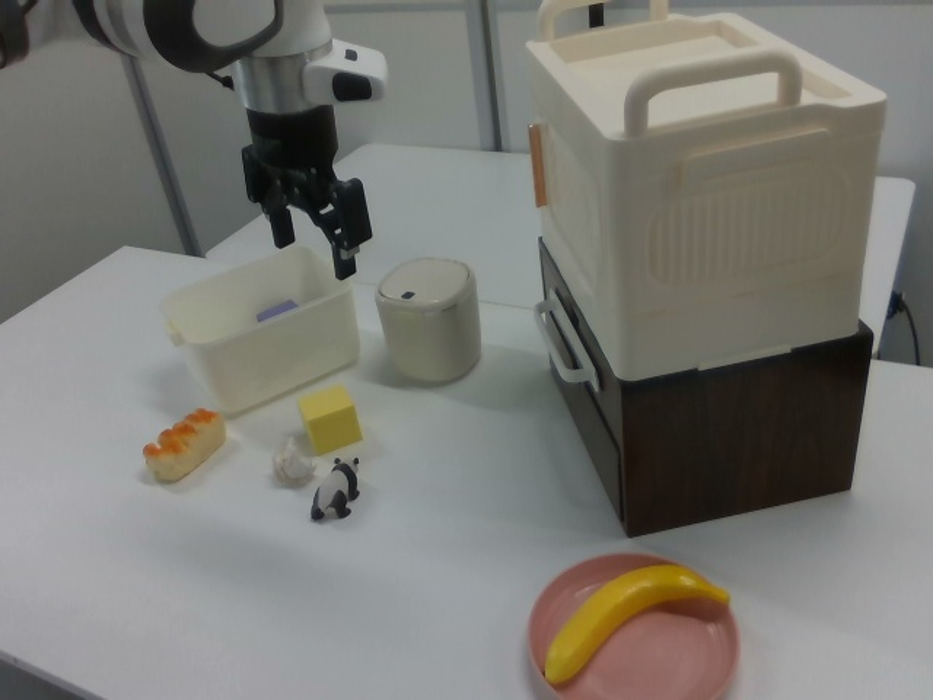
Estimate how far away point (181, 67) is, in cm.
64.9
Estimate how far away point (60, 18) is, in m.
0.671
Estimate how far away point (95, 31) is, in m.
0.671
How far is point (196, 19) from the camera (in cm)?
62.0
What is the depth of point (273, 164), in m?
0.778
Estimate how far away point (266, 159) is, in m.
0.779
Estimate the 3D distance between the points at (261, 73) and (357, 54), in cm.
8.8
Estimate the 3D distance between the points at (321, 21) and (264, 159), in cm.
13.0
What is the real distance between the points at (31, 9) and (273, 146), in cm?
20.6
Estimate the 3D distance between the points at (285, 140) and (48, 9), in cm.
20.0
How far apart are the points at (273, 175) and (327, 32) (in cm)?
15.4
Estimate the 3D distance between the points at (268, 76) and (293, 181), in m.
0.116
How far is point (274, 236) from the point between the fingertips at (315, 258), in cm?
4.9
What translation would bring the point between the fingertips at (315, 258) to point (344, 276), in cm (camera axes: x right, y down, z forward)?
3.3, 2.0, -3.1
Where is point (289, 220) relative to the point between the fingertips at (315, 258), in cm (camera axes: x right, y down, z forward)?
-2.9, -4.0, 1.3
